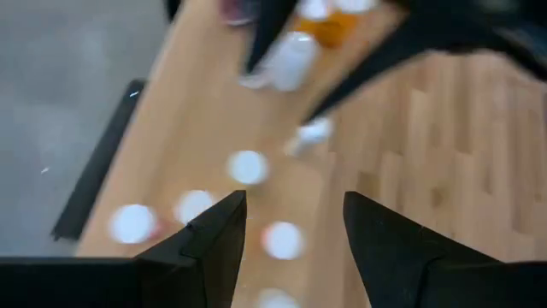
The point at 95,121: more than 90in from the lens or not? No
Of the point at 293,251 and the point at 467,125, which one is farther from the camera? point at 467,125
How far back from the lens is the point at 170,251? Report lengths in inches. 2.4
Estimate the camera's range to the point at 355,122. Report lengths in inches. 19.1
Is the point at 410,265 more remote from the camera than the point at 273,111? No
